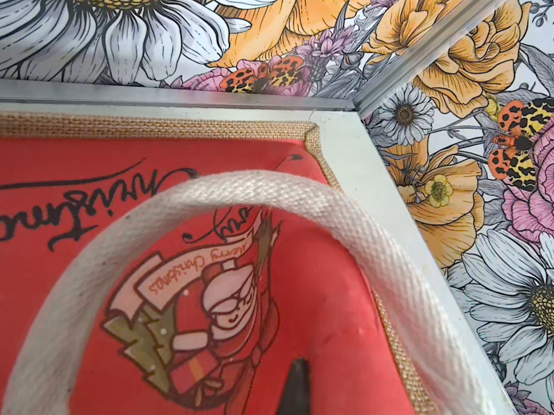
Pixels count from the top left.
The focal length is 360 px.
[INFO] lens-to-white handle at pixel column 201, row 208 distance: 129 mm.
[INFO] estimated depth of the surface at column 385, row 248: 105 mm.
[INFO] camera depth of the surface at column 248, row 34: 456 mm.
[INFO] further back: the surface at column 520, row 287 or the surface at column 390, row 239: The surface at column 520, row 287.
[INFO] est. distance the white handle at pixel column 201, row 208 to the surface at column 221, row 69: 416 mm.
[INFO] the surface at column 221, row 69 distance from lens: 501 mm.
